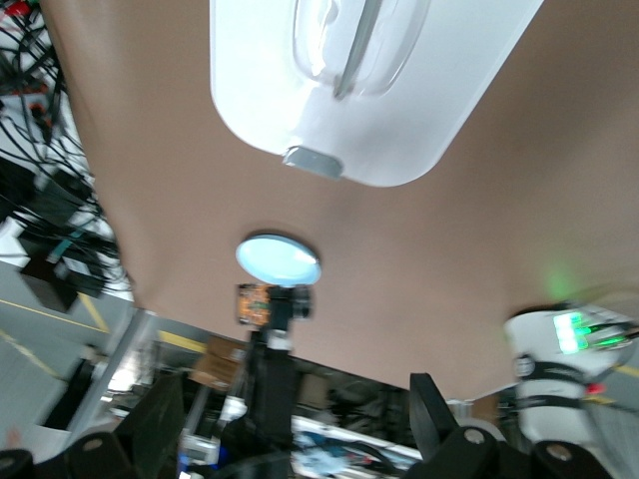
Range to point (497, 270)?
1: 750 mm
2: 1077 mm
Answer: 1
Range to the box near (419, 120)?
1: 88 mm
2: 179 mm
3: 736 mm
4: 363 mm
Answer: 4
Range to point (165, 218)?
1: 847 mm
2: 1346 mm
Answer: 1
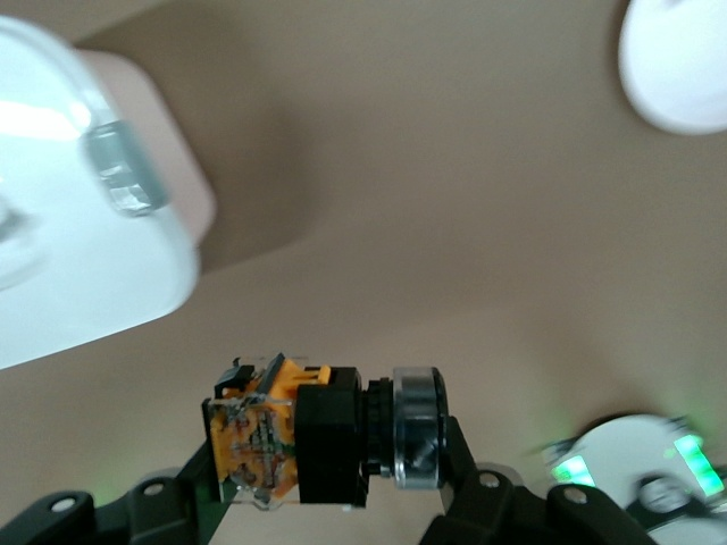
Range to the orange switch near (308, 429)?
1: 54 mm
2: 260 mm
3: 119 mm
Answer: 3
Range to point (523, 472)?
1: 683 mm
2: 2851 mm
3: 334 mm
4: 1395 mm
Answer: 1
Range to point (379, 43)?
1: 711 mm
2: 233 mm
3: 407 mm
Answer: 3
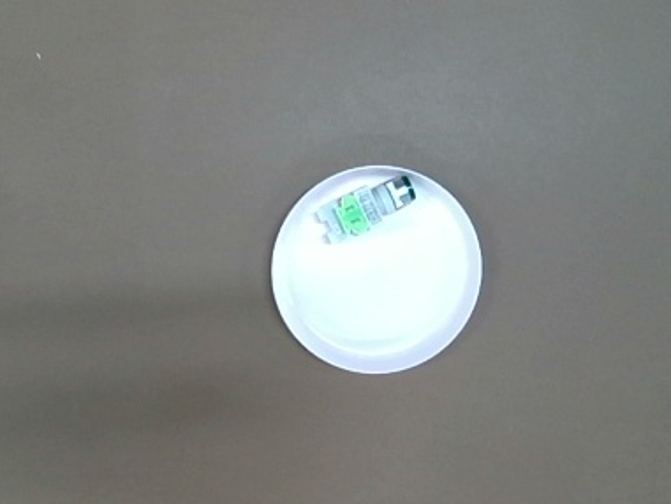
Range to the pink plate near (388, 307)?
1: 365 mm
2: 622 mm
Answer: 2
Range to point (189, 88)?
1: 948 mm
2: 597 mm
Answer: 2
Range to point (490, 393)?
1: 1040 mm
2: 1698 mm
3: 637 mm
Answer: 3
